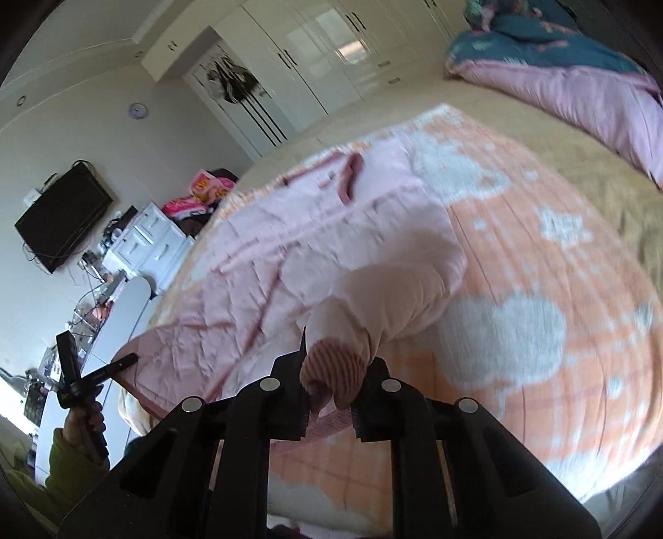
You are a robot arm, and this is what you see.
Estimate how far from the lens the surface at column 301, row 92 is.
(A) 216 cm
(B) 101 cm
(C) 987 cm
(D) 462 cm
A
Can you tell how far the surface at column 373, row 436 is from the camera?
(A) 3 cm
(B) 10 cm
(C) 6 cm
(D) 4 cm
C
Which of these two is further from the camera: the surface at column 195, row 173, the surface at column 361, row 56?
(A) the surface at column 195, row 173
(B) the surface at column 361, row 56
A
I want to know how far the surface at column 296, row 270 is from the camera.
(A) 84 cm
(B) 39 cm
B
Where along the depth axis is the surface at column 490, row 264, counting from the camera?
(A) 13 cm
(B) 23 cm
(C) 42 cm
(D) 7 cm
B
What's the distance to the surface at column 330, row 98 from the camera position?
(A) 219 cm
(B) 373 cm
A
